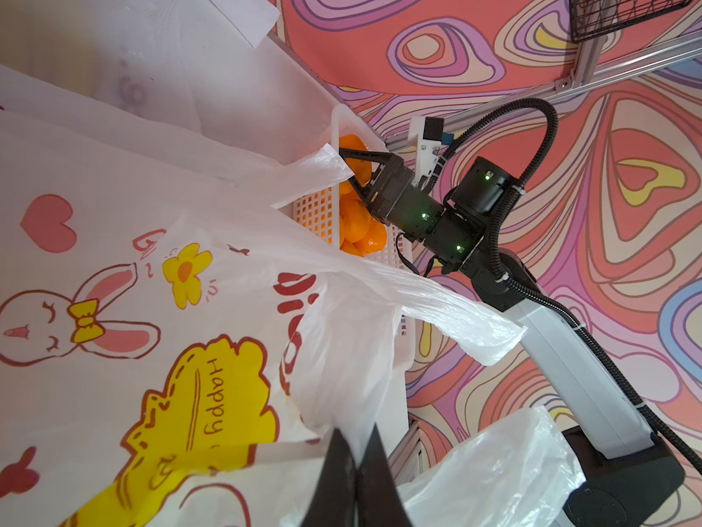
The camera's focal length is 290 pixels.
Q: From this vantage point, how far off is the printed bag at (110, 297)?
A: Maybe 19.8 cm.
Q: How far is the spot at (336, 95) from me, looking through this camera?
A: Close to 63.0 cm.
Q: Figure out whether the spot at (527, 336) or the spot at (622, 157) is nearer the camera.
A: That would be the spot at (527, 336).
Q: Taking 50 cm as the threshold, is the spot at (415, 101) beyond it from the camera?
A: Yes
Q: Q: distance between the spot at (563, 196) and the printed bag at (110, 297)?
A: About 79.6 cm, straight-line.
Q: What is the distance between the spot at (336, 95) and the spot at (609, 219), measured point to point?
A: About 62.3 cm.
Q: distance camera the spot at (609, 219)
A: About 60.8 cm.
